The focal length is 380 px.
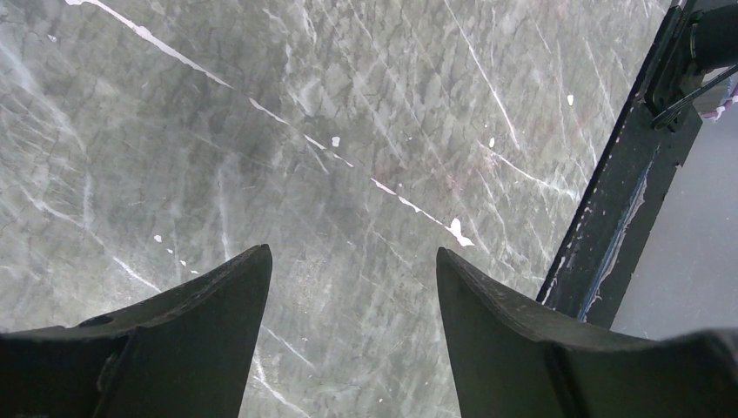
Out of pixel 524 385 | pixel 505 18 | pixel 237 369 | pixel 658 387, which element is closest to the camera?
pixel 658 387

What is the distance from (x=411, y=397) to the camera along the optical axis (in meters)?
0.318

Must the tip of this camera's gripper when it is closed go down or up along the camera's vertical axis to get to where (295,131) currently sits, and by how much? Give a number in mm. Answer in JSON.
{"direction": "up", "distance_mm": 70}

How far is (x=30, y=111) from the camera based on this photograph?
0.191 m

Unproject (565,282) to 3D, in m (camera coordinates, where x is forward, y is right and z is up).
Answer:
(0.384, 0.203, -0.073)

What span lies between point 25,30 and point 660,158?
1.842 ft

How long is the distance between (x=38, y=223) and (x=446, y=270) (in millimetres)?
214

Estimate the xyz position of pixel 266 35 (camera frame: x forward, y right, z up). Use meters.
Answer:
(0.236, -0.064, 0.111)

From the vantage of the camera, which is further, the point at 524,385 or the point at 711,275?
the point at 711,275

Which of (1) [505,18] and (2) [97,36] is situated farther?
(1) [505,18]

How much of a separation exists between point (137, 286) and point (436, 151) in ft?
0.744

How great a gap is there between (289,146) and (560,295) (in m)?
0.310

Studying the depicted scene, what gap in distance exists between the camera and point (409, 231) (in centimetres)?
29.7

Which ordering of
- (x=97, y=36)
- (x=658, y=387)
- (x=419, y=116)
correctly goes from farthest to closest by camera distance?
(x=419, y=116)
(x=97, y=36)
(x=658, y=387)

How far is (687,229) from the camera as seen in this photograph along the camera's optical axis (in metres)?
0.472

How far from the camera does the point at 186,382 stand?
81mm

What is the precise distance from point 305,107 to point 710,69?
0.464 m

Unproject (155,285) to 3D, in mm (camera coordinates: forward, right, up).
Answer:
(225, -128, -45)

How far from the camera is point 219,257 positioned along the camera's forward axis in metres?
0.239

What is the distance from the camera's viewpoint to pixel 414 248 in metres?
0.301

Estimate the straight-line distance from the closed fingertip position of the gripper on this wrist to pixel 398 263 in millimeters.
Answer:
152

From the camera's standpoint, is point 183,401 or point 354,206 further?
point 354,206

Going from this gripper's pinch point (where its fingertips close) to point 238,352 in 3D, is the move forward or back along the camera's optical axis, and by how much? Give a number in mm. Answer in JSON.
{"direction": "back", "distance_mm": 36}

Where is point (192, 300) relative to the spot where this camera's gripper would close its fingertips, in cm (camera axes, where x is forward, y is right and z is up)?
(-6.1, -3.5, -0.4)

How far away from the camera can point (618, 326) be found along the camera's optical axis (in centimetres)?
43.0

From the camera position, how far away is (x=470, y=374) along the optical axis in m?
0.099

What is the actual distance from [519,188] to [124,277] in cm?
31.4
